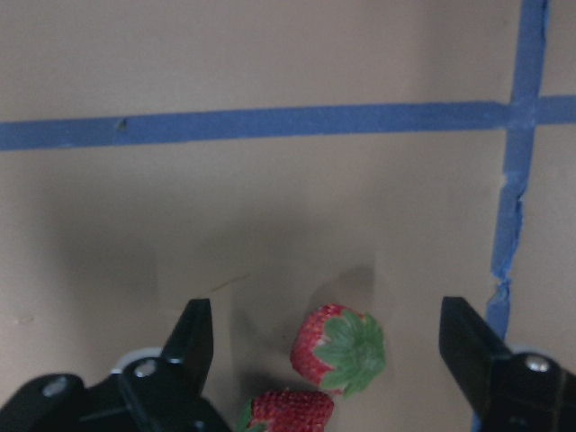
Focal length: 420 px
**Question:** quick q: point <8, 149> under 10in from the cam?
**Answer:** yes

**Question:** Give the depth of point <222, 16> relative to the camera. Measure in inches.
**Answer:** around 5.3in

**Question:** How far does the camera sit from point <162, 213>? Measure in inches.
**Answer:** around 6.0in

**Question:** Give me the direct distance from point <8, 149> to point <162, 213>. Measure in inches.
**Answer:** around 2.2in

**Question:** Tell me the distance between point <222, 16> and point <487, 40>. Measure in inches.
**Answer:** around 3.4in

**Question:** Compute the depth of point <166, 174> in camera coordinates. Measure in inches.
**Answer:** around 5.8in

**Question:** What's the z-distance of point <119, 182> from the camera? Measure in inches.
**Answer:** around 5.9in

**Question:** Is point <487, 40> farther from the camera than point <534, 270>?
**Answer:** no

